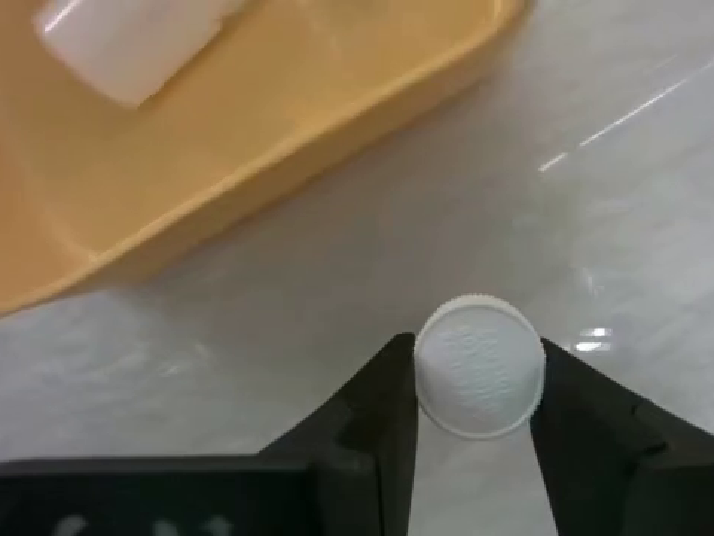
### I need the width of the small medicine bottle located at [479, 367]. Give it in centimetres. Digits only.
2.4

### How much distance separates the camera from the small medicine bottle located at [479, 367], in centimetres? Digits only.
9.0

